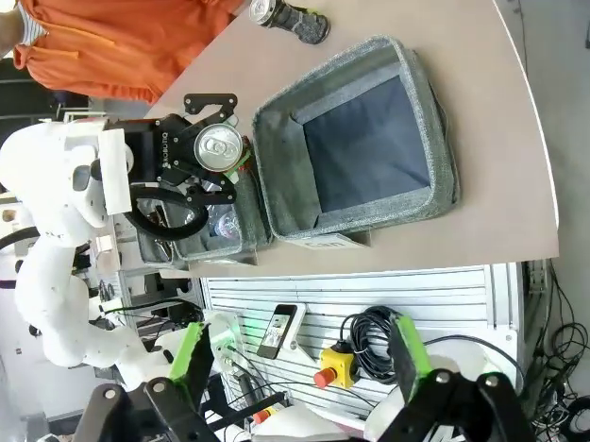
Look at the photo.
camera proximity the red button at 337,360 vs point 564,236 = The red button at 337,360
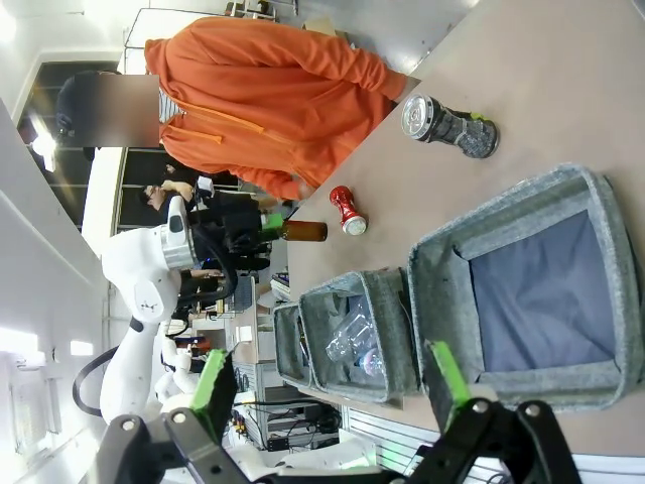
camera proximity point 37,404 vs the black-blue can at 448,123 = The black-blue can at 448,123
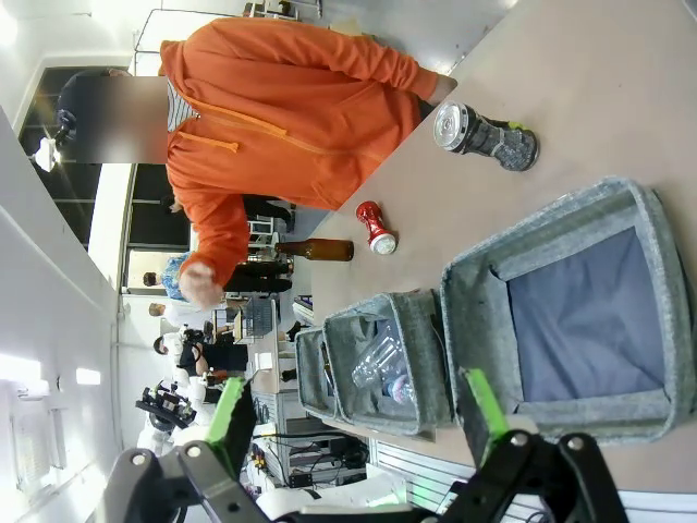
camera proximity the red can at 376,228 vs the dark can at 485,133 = The dark can
